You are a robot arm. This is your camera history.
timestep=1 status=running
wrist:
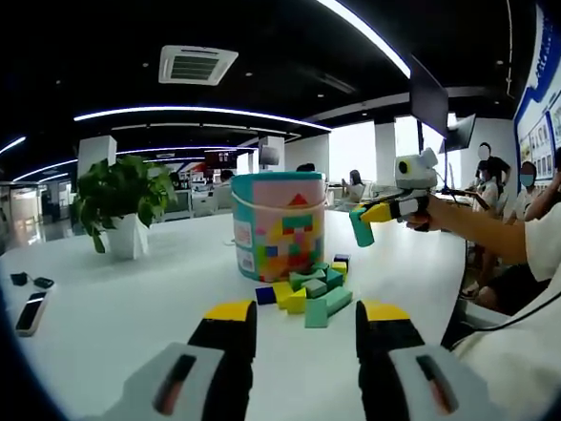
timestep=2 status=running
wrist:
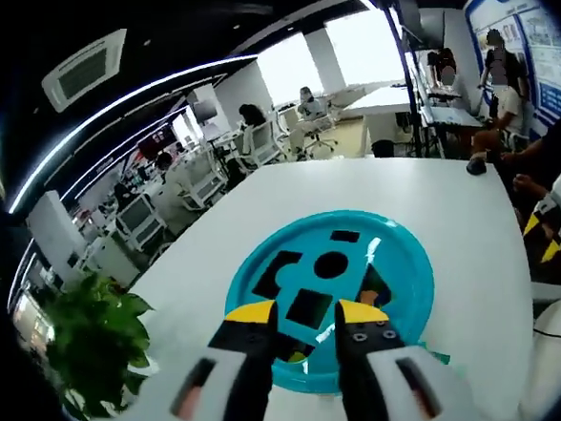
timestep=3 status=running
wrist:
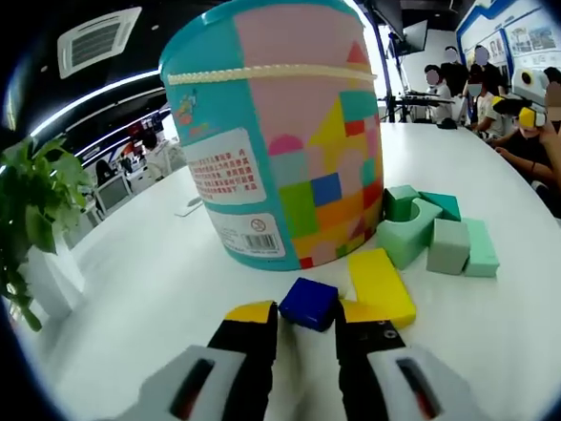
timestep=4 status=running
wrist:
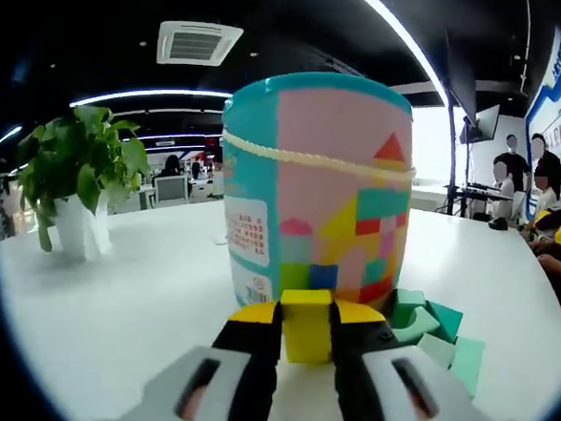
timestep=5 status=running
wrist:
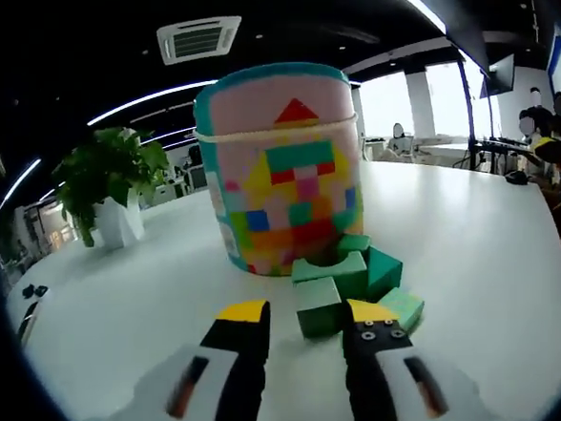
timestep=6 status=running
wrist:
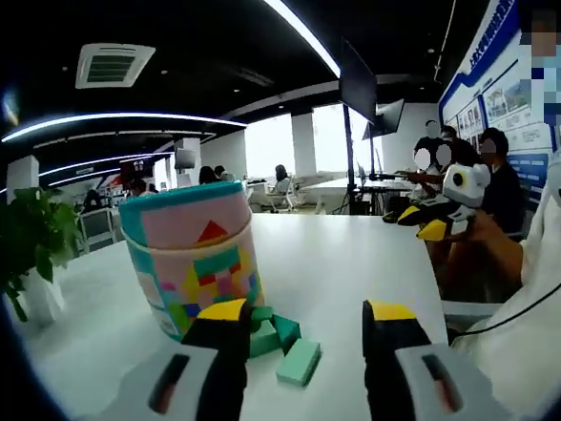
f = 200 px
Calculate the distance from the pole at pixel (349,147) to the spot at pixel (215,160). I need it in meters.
5.693 metres
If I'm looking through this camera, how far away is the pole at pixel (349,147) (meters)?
1.069 metres
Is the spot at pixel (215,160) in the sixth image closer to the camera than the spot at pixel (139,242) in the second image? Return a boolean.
False
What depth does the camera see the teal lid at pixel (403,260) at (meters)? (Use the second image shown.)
0.152 metres
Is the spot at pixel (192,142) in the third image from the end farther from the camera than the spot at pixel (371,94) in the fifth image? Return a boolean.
True
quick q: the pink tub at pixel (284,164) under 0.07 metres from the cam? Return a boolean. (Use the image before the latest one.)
False
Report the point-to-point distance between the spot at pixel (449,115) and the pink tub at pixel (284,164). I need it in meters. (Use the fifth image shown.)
4.959 metres
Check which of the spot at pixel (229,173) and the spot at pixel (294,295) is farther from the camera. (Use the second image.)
The spot at pixel (229,173)
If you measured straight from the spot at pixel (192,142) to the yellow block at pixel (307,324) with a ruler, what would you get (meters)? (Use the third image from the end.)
6.620 metres
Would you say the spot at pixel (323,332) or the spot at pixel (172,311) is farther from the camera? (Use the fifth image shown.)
The spot at pixel (172,311)
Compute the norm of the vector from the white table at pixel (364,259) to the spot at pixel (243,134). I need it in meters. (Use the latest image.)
5.724 metres
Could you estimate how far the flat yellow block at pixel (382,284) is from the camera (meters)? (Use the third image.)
0.108 metres
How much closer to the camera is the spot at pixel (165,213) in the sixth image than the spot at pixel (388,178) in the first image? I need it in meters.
4.206 metres
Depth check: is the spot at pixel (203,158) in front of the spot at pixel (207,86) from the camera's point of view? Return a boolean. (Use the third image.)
False
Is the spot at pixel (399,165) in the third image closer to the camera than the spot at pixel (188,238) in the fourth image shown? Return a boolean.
True
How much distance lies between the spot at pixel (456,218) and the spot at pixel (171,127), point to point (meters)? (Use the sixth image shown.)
5.965 metres
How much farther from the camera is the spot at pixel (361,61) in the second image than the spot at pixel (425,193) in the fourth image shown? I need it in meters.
1.570 metres
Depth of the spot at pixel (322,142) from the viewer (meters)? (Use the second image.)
3.292 metres
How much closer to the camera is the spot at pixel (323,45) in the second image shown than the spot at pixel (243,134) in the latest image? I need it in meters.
2.126 metres
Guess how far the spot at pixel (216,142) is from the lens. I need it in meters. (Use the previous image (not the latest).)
0.172 metres
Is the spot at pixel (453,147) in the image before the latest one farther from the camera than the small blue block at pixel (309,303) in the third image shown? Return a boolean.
True
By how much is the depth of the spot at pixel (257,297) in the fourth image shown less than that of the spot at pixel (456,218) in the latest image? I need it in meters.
0.066 metres
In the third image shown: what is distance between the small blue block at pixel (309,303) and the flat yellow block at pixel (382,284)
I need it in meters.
0.048 metres
